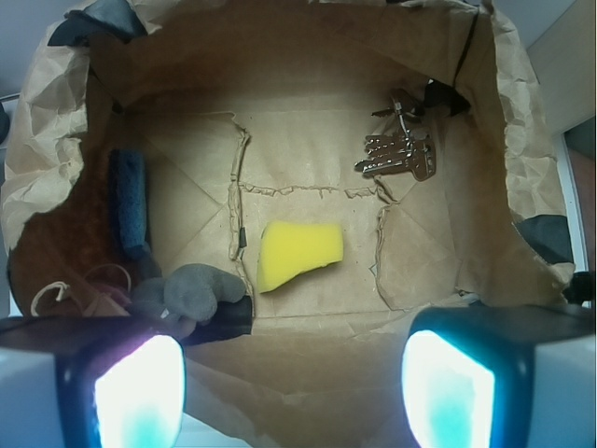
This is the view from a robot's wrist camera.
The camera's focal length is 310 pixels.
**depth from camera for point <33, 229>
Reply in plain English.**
The camera is separated from point <33, 229> by 98 mm.

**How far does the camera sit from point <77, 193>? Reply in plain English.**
The scene depth at point <77, 193> is 192 mm.

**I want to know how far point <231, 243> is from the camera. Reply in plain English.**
The picture puts point <231, 243> at a depth of 218 mm.

